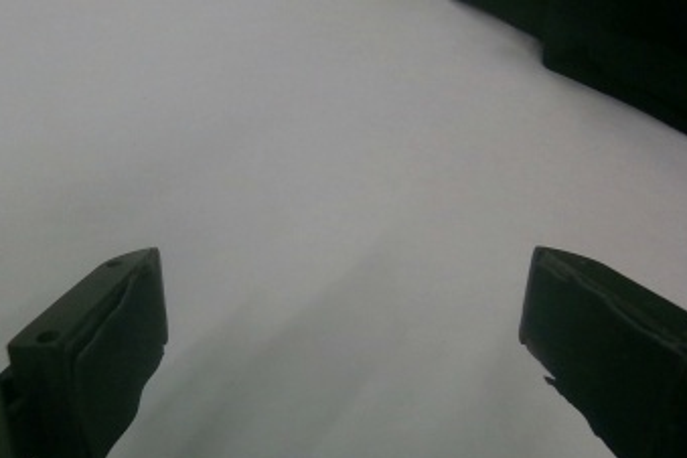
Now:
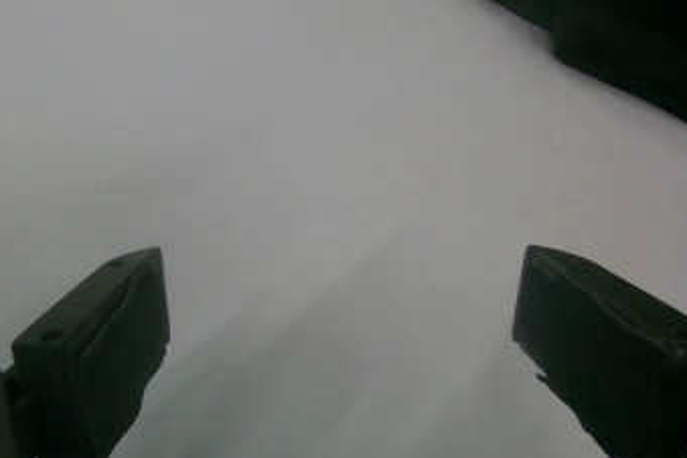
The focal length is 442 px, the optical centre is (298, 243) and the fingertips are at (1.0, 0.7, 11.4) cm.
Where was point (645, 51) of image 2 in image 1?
[637, 58]
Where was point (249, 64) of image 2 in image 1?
[237, 67]
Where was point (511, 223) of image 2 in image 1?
[509, 226]
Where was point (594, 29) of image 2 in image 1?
[584, 38]
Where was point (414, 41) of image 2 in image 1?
[405, 45]
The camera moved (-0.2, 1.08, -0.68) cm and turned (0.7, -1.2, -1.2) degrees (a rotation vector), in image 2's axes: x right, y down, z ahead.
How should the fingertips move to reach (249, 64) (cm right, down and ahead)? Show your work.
In image 1: (237, 67)
Lens distortion: small
Without the rotation = (237, 67) rotated by (-0.7, 1.2, 1.2) degrees = (250, 73)
Parallax in y = 73 - 64 = 9 px, too small to triangulate
Depth by eye ≈ 20.1 cm
Right of the camera = (x - centre x) * depth / focal length = (249 - 298) * 20.1 / 442 = -2.2 cm
Down from the camera = (y - centre y) * depth / focal length = (64 - 243) * 20.1 / 442 = -8.1 cm
From the fingertips = (right, down, depth) - fingertips = (-2.2, -8.1, 20.1) - (1.0, 0.7, 11.4) = (-3.2, -8.8, 8.7) cm
Is that point where the fingertips would close? no
